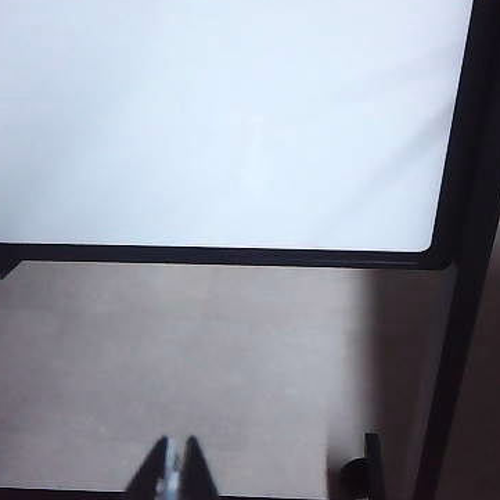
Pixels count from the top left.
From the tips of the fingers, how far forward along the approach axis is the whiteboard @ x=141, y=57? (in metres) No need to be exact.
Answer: 0.32 m
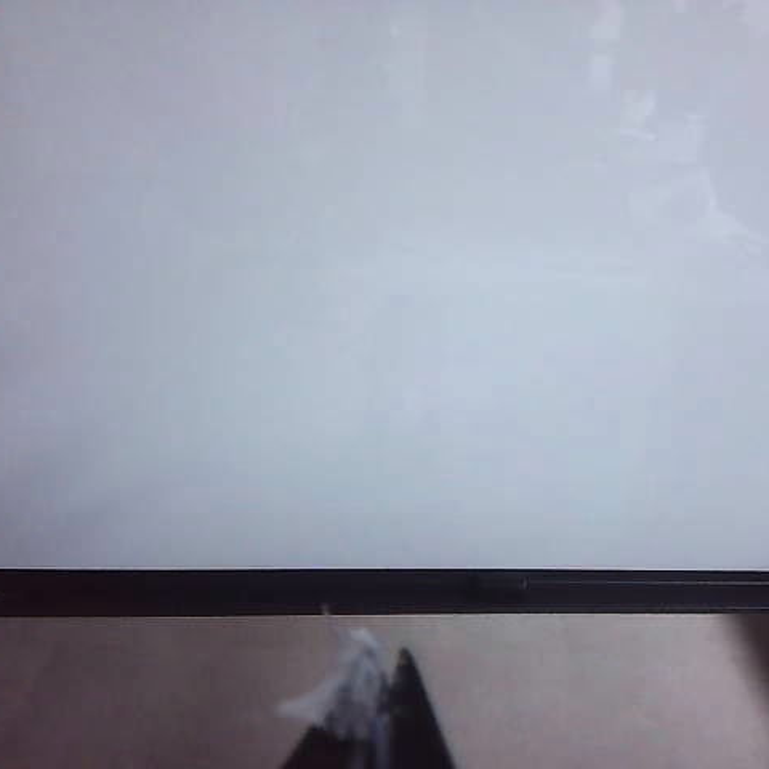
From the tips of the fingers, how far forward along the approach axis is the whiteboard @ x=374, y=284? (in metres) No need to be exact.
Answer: 0.29 m
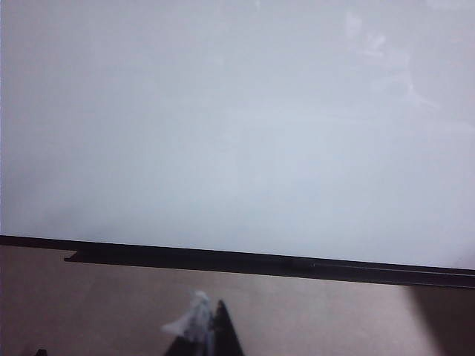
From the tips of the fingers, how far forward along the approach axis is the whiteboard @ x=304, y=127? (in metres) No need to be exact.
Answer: 0.29 m
